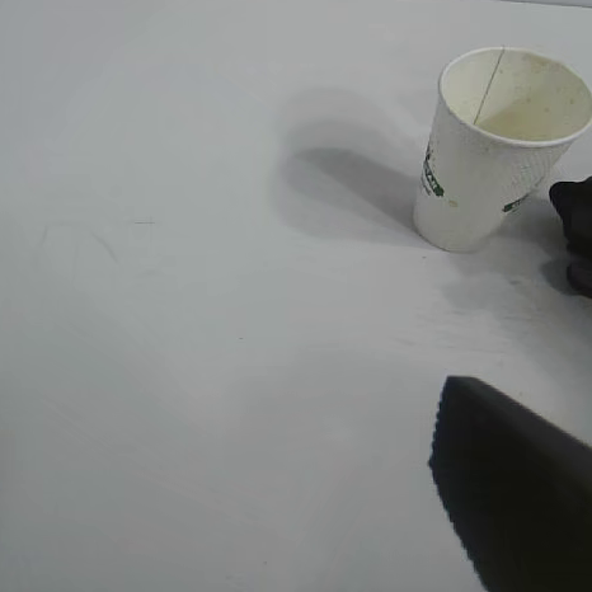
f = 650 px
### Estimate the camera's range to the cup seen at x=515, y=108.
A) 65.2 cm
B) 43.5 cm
B) 43.5 cm

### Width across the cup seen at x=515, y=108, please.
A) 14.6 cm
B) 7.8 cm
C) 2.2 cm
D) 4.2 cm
B) 7.8 cm

